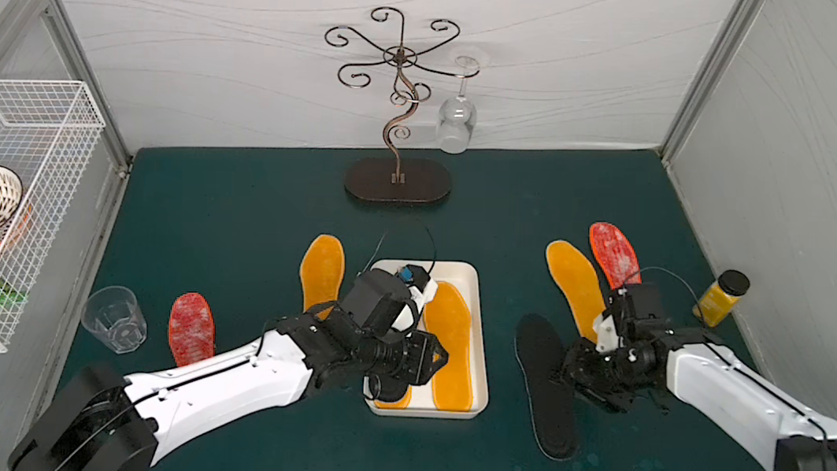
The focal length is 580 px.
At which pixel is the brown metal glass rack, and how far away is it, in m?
(373, 182), 1.176 m
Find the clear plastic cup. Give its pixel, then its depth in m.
(112, 313), 0.957 m
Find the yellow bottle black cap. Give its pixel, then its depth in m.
(719, 299), 0.932 m
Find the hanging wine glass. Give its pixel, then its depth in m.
(461, 120), 0.996 m
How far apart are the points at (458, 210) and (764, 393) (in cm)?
67.8
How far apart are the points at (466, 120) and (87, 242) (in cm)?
78.0
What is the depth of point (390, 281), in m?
0.68
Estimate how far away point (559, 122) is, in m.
1.22
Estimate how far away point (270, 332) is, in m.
0.60
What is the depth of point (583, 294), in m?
1.02
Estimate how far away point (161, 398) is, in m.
0.47
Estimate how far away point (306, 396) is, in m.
0.60
